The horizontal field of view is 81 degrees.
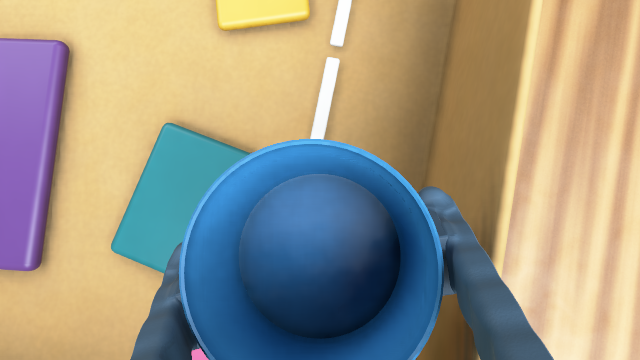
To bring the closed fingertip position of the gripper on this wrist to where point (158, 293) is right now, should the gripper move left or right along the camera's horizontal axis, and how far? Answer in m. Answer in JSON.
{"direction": "left", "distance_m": 0.058}

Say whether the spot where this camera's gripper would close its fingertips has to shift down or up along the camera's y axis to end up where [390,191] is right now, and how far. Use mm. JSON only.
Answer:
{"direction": "up", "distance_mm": 26}

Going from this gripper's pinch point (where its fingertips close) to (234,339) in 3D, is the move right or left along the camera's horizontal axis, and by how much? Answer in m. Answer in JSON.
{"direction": "left", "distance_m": 0.030}

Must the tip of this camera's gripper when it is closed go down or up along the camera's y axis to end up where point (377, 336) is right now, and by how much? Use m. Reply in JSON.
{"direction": "down", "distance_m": 0.035}

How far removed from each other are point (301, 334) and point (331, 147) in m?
0.100

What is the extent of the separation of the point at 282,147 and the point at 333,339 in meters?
0.101

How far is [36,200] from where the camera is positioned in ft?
1.128

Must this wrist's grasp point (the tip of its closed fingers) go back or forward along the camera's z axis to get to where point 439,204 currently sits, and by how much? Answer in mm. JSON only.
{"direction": "back", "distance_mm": 19}

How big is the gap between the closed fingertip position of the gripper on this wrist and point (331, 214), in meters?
0.022

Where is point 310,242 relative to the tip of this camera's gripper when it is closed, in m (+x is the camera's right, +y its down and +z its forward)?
(-0.002, 0.001, 0.014)

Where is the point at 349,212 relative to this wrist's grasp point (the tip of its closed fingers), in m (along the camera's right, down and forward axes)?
(0.017, -0.014, 0.015)

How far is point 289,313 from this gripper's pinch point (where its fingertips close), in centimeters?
3.9

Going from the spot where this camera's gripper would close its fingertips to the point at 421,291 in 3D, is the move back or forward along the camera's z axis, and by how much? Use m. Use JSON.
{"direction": "back", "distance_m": 0.034}

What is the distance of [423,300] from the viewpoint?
0.445 feet

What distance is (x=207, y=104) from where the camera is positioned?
0.364 m

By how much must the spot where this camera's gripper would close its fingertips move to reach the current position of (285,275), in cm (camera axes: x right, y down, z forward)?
(-1.5, 1.7, 1.3)

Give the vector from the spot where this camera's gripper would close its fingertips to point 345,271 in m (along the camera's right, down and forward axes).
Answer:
(0.015, 0.015, 0.012)

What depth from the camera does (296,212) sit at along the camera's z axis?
190 millimetres

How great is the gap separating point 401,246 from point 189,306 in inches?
3.92

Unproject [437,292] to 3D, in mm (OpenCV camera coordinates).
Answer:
(39, 37, 125)
